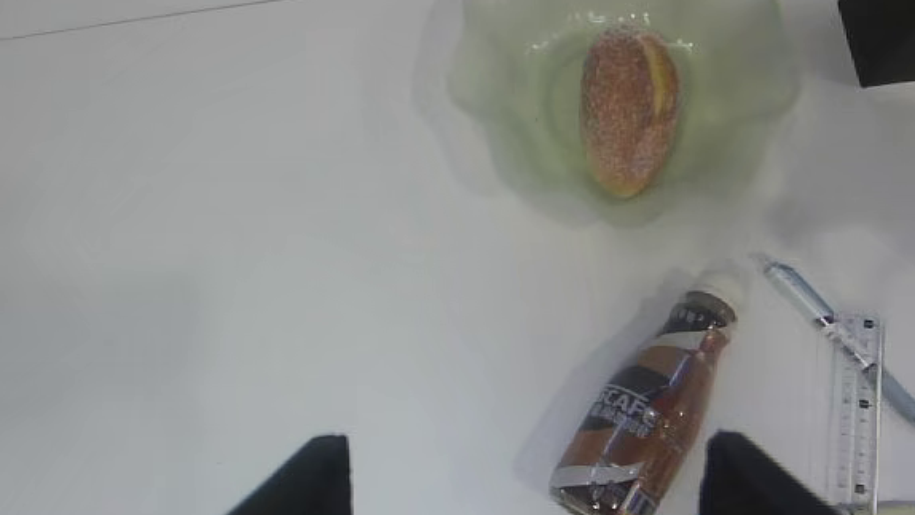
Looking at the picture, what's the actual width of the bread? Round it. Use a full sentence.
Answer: To grasp the bread, the gripper must open about 6 cm.
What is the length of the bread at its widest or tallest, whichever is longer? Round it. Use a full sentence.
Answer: The object referred to as the bread is roughly 11 cm long.
